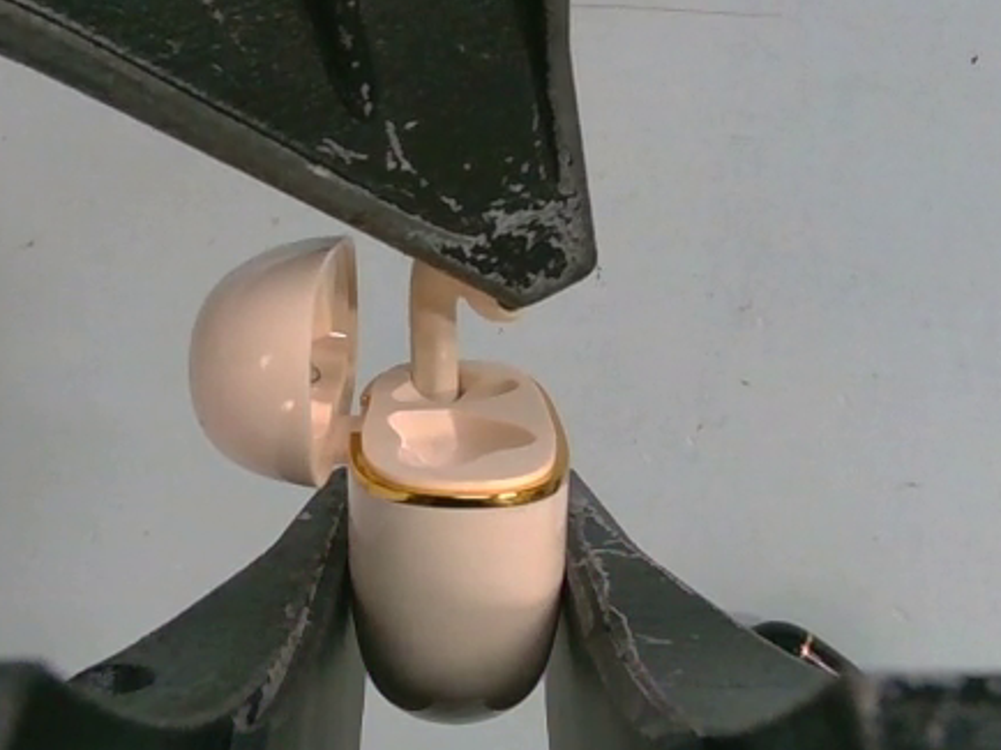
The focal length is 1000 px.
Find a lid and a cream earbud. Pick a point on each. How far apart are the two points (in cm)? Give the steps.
Lid: at (275, 340), depth ≈ 11.0 cm
Cream earbud: at (450, 451), depth ≈ 9.9 cm
Difference in the image plane ≈ 2.3 cm
Depth difference = 11.0 - 9.9 = 1.1 cm
Straight-line distance = √(difference in the image plane² + depth difference²) = √(2.3² + 1.1²) = 2.5 cm
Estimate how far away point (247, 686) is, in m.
0.073
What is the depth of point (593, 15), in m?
0.324
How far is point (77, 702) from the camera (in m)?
0.040
